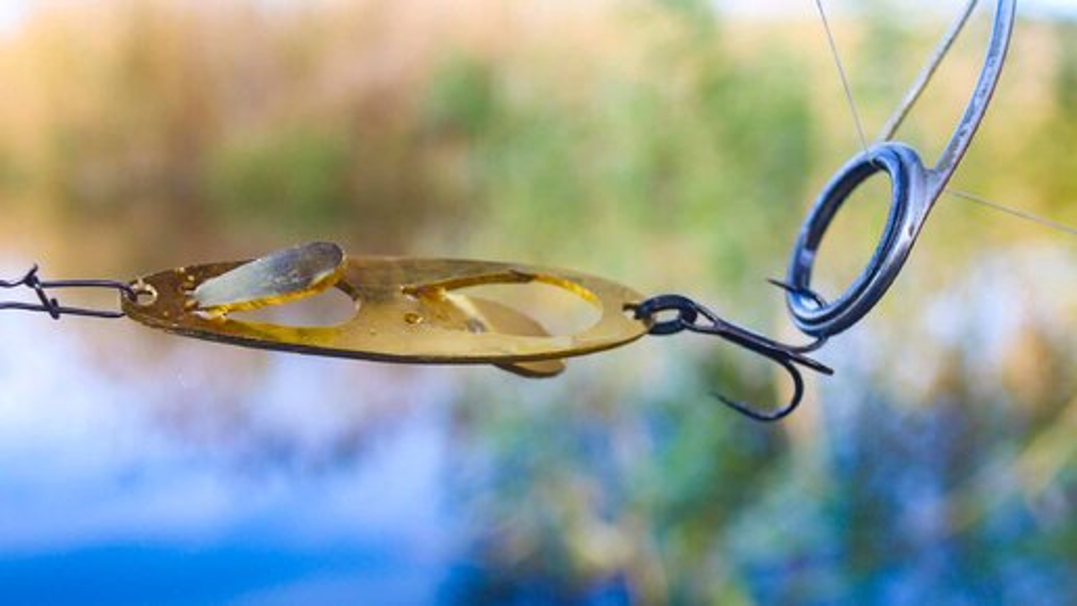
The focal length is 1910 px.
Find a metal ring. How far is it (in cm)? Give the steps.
Location: (886, 249)
Edge pixels: (806, 333), (908, 147)
Span in the image = sqrt((908 - 806)**2 + (333 - 147)**2) = 212 px
True span ~ 2.5 cm
Distance = focal length * true span / span in the image = 1910 * 2.5 / 212 = 22.5 cm
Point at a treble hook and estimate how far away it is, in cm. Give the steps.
Location: (737, 337)
Edge pixels: (648, 299), (831, 373)
Span in the image = sqrt((831 - 648)**2 + (373 - 299)**2) = 197 px
True span ~ 2.5 cm
Distance = focal length * true span / span in the image = 1910 * 2.5 / 197 = 24.2 cm
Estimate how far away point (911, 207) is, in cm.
22.0
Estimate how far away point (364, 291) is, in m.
0.24
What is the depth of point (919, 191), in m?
0.22
